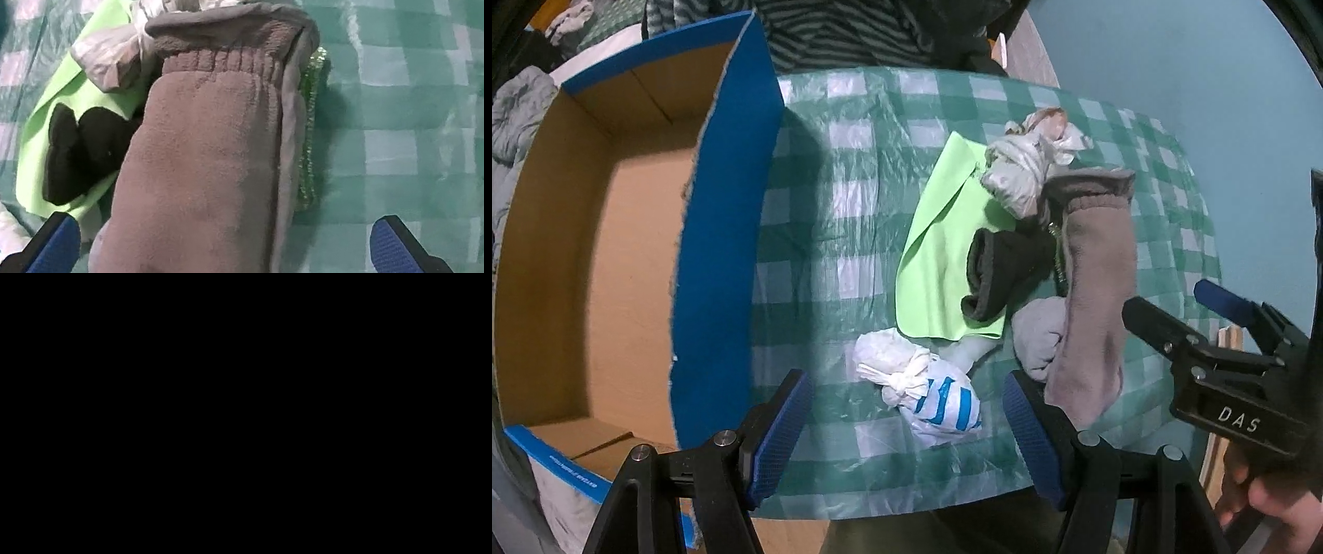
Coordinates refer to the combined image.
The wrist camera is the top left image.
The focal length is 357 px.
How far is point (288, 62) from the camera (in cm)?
16.6
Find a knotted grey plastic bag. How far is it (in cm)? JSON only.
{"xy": [135, 33], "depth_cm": 19.7}
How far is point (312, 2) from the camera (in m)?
0.237
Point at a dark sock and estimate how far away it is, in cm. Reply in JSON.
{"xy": [82, 149], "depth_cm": 18.3}
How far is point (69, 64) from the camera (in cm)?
23.9
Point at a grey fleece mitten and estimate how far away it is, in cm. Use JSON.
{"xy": [203, 206], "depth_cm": 14.1}
